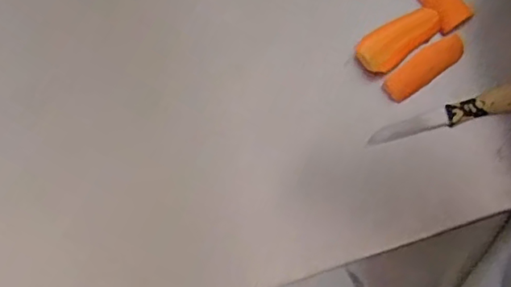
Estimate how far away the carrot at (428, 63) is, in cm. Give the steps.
Edge pixels: (386, 95), (461, 38)
True size ~ 7.1 cm
Size in the image = sqrt((461 - 386)**2 + (95 - 38)**2) = 94 px
Focal length ~ 570 px
Depth = focal length * true size / size in the image = 570 * 7.1 / 94 = 43.1 cm
